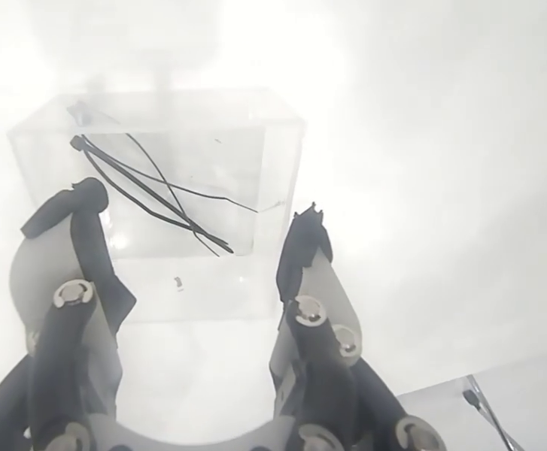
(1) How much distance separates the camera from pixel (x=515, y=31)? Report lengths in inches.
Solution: It's 6.3 inches away.
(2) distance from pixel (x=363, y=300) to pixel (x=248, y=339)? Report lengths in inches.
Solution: Around 3.1 inches, point to point.
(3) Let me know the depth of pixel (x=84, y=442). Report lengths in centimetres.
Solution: Pixel (x=84, y=442) sits about 5.4 centimetres away.
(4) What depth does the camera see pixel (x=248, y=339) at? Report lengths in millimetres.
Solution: The depth is 234 millimetres.
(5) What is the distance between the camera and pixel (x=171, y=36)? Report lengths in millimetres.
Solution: 123 millimetres.
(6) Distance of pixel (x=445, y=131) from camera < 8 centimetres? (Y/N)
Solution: N.
